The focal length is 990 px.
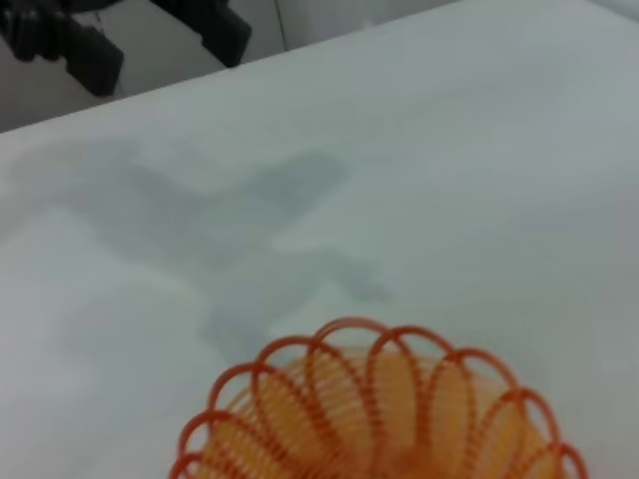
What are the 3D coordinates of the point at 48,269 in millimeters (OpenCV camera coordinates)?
(-157, 18, 587)

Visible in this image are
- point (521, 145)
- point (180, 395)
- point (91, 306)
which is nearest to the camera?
point (180, 395)

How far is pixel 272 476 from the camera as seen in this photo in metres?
0.37

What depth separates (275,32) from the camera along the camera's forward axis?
226.9 cm

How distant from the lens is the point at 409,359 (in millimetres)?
383

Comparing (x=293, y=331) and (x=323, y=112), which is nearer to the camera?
(x=293, y=331)

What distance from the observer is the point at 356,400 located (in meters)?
0.39

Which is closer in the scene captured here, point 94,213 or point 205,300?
point 205,300

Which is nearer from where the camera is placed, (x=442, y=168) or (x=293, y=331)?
(x=293, y=331)

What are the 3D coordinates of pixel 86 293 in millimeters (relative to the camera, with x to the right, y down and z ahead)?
(-129, 30, 559)

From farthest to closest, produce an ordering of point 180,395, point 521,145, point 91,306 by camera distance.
1. point 521,145
2. point 91,306
3. point 180,395

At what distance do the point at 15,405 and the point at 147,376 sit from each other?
0.06 meters

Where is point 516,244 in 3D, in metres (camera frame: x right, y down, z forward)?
(0.107, 0.003, 0.540)

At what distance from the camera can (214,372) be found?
1.578 feet

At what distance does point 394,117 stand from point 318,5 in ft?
4.24

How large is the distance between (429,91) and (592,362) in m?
0.32

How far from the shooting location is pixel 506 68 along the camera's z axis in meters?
0.74

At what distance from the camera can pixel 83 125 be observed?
2.480 feet

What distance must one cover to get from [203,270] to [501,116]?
0.24 m

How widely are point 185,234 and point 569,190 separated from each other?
0.23 meters

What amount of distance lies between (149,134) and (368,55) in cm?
19.0

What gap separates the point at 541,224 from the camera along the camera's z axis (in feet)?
1.82

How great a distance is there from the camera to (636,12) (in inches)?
31.31
